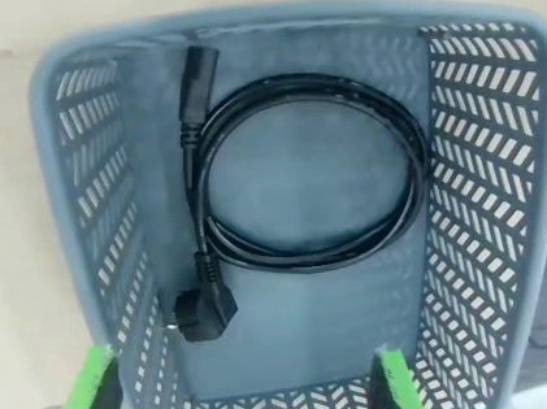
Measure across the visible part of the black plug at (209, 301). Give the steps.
Physical size ≈ 3.9 cm
Opposite edges: (184, 291), (234, 312)
Apparent size = √((234 − 184)² + (312 − 291)²) = 54 px
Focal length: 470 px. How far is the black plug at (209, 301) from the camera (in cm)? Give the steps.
Depth = focal length × physical size / apparent size = 470 × 3.9 / 54 = 33.9 cm
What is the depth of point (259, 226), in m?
0.32
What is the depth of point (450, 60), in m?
0.27
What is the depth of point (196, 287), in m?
0.33
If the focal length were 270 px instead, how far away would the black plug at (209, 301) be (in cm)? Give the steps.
Depth = focal length × physical size / apparent size = 270 × 3.9 / 54 = 19.5 cm
